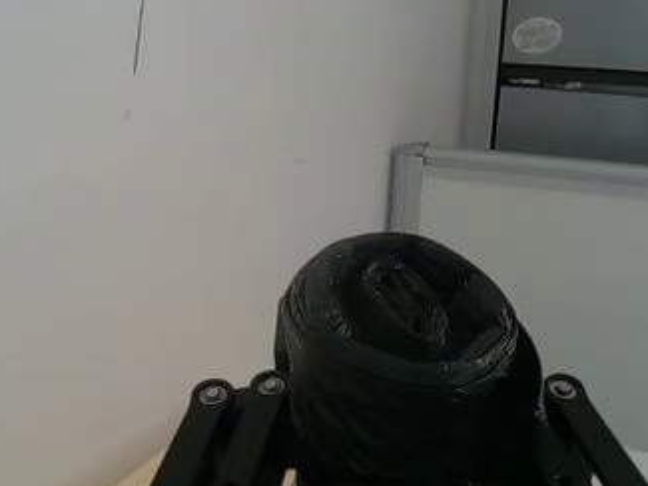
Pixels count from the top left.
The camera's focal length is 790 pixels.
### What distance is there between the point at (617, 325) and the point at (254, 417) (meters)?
approx. 0.710 meters

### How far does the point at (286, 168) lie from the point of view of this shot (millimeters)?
approx. 640 millimeters

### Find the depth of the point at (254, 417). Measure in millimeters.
approx. 142 millimeters

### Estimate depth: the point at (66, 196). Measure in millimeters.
approx. 434 millimeters

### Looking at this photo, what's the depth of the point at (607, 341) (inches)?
approx. 30.9 inches

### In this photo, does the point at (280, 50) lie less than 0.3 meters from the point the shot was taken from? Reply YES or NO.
NO

